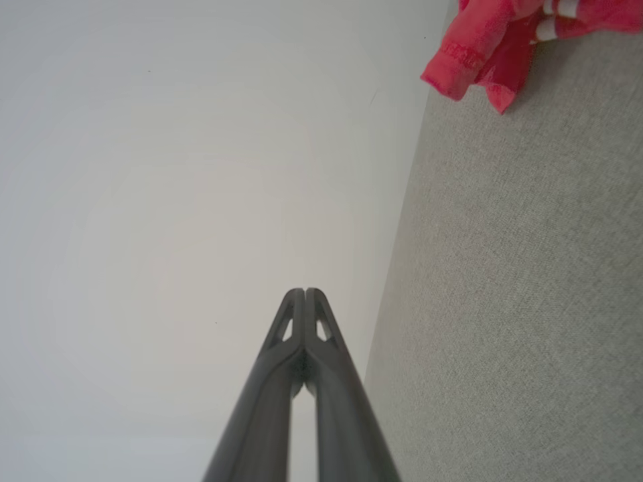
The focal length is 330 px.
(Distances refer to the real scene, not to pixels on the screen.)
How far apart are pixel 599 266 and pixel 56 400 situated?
37.60 inches

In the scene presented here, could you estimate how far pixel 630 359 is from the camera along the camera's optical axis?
0.119m

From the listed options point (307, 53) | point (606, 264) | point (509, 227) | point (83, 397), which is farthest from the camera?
point (83, 397)

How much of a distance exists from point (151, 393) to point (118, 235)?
375mm

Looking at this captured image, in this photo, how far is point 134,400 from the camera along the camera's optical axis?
2.279ft

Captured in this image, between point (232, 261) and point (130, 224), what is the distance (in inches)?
7.40

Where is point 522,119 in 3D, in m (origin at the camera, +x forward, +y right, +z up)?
(0.181, 0.105, 0.063)

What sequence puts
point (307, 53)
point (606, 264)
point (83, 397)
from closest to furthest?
point (606, 264) < point (307, 53) < point (83, 397)

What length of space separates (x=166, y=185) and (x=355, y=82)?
34.9cm

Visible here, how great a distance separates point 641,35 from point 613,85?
0.018 metres

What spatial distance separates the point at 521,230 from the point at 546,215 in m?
0.017

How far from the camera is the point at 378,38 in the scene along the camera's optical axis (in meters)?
0.512

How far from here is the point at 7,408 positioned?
0.660 m

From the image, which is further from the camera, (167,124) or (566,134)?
(167,124)

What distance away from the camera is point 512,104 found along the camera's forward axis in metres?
0.190

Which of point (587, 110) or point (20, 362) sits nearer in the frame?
point (587, 110)

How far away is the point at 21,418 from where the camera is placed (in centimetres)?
67.5

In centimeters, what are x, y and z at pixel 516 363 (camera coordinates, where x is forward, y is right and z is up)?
(17.3, 10.2, -6.5)

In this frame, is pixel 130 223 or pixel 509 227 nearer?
pixel 509 227

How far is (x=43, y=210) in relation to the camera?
54.3 centimetres

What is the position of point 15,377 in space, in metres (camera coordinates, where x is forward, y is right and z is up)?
(0.637, -0.661, -0.293)

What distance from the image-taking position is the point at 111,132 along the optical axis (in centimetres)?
52.0

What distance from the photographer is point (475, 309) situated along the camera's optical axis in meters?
0.211
